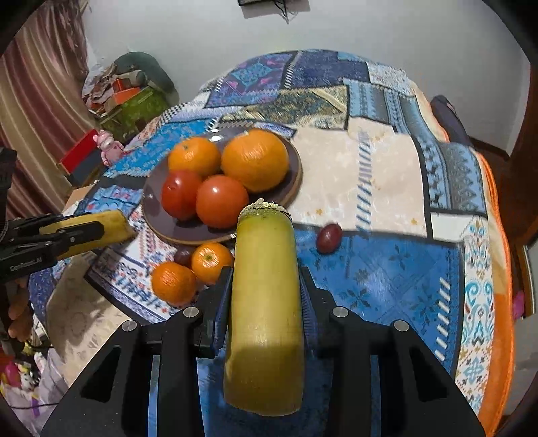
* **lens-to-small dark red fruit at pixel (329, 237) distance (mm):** 162
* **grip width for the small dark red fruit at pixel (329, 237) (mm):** 20
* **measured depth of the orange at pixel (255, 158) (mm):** 183
